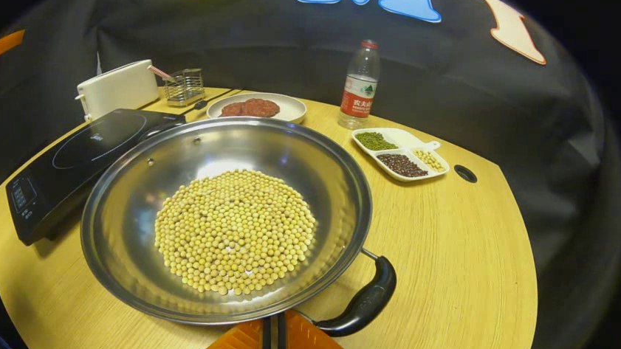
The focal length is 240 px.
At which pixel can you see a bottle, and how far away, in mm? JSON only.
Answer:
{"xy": [357, 86], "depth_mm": 435}

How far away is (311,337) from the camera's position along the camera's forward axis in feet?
0.31

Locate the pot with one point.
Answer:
(227, 221)

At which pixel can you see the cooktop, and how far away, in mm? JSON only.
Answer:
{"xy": [73, 167], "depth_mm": 221}

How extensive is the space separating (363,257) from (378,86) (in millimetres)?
488

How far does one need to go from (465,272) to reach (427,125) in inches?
17.31

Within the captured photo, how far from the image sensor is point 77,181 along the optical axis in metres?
0.20

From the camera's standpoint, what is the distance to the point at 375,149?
412 mm

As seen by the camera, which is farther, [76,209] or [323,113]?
[323,113]

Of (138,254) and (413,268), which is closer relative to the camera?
(138,254)

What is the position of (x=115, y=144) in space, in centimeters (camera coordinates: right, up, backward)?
(-30.0, 7.3, -28.1)

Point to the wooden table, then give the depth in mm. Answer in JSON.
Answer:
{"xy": [464, 284], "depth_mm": 209}

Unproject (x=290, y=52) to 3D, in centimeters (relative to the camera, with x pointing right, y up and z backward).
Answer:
(-3.6, 38.3, -57.1)

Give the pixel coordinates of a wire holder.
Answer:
[184, 86]

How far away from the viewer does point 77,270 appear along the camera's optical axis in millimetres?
145

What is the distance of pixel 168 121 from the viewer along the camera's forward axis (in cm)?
35.4

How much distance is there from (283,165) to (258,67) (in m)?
0.50

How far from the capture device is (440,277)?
0.22 meters

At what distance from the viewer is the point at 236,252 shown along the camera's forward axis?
0.20 m

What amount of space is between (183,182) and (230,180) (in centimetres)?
5.8

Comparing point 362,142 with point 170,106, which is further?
point 170,106

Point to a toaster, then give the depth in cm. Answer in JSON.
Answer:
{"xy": [119, 88], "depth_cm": 42.9}

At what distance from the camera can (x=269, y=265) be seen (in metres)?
0.19
